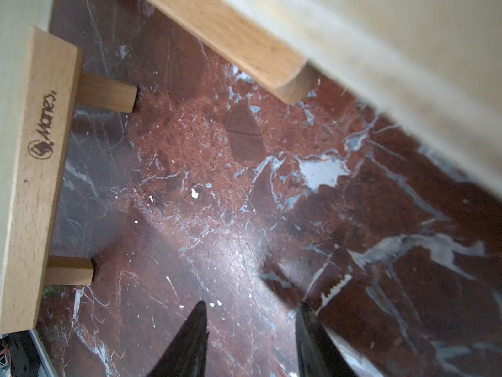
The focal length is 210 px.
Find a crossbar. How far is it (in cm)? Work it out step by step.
Position in the image: (40, 183)
Edge pixels: (22, 330), (55, 37)
Apparent size = √((55 − 22)² + (330 − 37)²) = 295 px
Actual size ≈ 18.7 cm
Depth = focal length × actual size ÷ apparent size = 210 × 18.7 ÷ 295 = 13.3 cm
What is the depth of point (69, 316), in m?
0.230
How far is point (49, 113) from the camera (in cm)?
11.7
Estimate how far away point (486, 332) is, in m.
0.074
